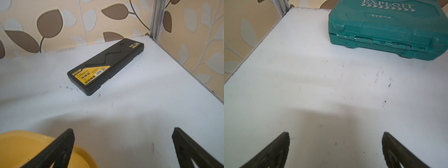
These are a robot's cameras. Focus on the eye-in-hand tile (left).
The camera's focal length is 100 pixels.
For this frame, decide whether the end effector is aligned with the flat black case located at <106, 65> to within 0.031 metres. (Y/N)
N.
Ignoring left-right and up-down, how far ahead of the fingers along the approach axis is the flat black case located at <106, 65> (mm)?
185
